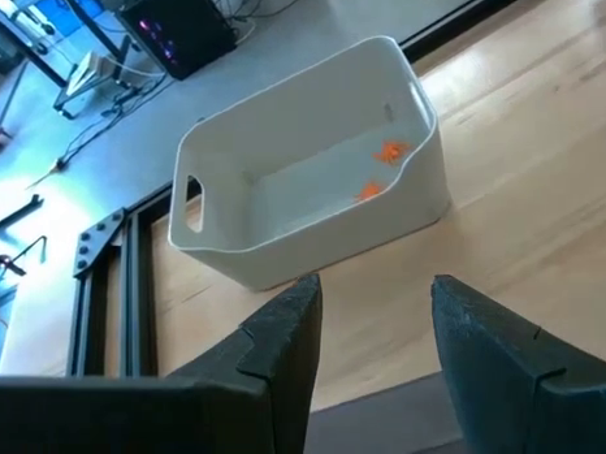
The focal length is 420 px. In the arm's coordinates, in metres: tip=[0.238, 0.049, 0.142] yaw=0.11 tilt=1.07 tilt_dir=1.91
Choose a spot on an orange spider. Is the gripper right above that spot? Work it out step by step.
Orange spider: at (395, 148)
Going straight down, the gripper lands at: (472, 429)
Offset right in the picture ≈ -0.021 m
Offset up in the picture ≈ 0.218 m
Picture right, in the arm's axes = (cos(yaw), sin(yaw)) = (cos(0.11), sin(0.11)) = (0.994, 0.110)
Picture up, in the arm's axes = (-sin(yaw), cos(yaw)) = (-0.110, 0.994)
Move = offset right × picture right + offset up × picture up = -0.021 × (0.994, 0.110) + 0.218 × (-0.110, 0.994) = (-0.045, 0.214) m
Goal = tip + move = (0.238, 0.049) + (-0.045, 0.214) = (0.193, 0.263) m
Distance to move = √((-0.045)² + 0.214²) = 0.219 m
Lined up (within 0.02 m)? 0.219 ≥ 0.02, so no
